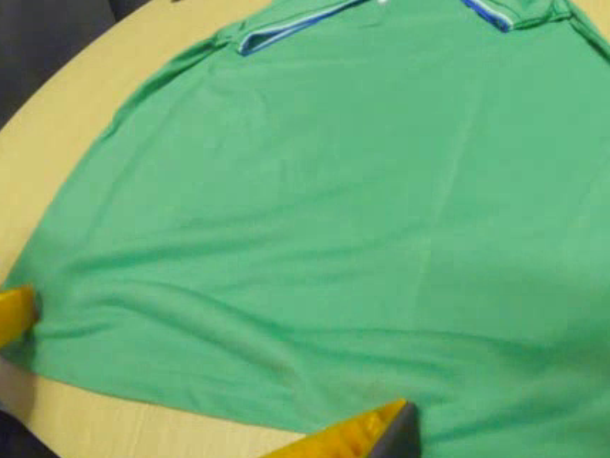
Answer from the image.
> I'd like the distance from the camera to point (327, 103). Tell me briefly.
About 278mm.
> Estimate the distance between the camera and point (488, 431). Answer in a sentence.
It's 127mm away.
> Depth to point (479, 302), please. Answer in a sentence.
It's roughly 158mm from the lens.
